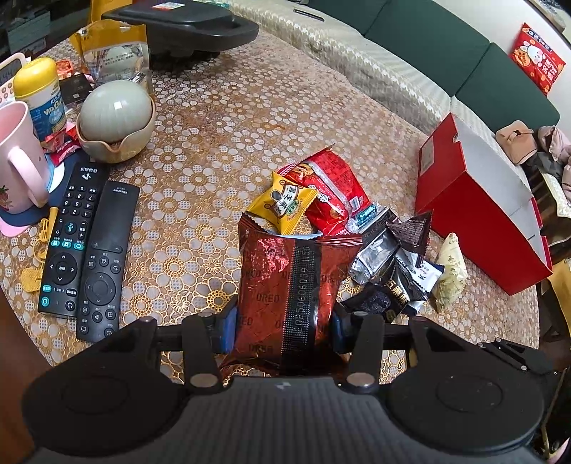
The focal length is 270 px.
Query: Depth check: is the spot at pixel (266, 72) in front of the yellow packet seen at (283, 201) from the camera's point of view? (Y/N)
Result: N.
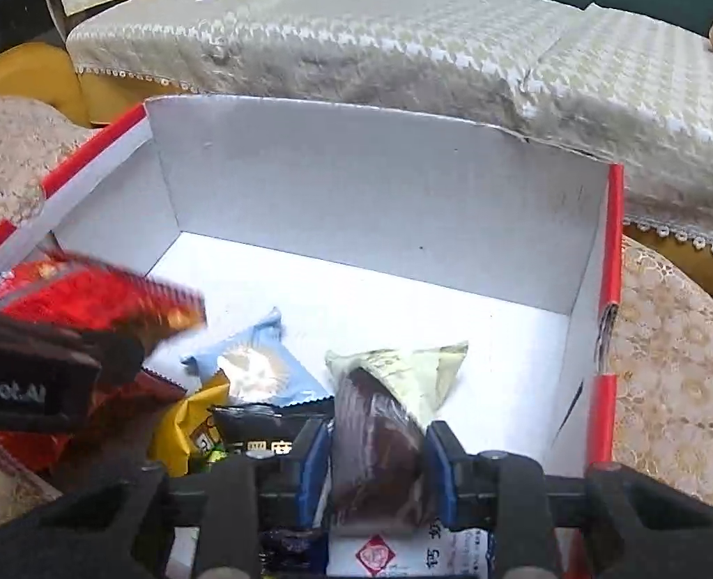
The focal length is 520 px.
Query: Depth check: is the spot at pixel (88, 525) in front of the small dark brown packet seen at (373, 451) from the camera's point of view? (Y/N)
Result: Y.
